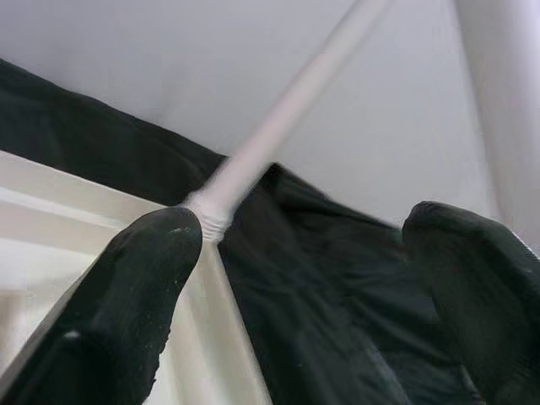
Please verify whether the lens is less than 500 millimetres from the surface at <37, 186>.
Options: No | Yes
Yes
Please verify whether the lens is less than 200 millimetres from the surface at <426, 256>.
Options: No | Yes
Yes
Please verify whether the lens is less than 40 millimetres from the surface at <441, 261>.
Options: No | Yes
No
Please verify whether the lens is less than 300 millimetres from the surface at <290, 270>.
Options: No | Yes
No
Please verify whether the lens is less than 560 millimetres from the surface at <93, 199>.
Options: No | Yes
Yes
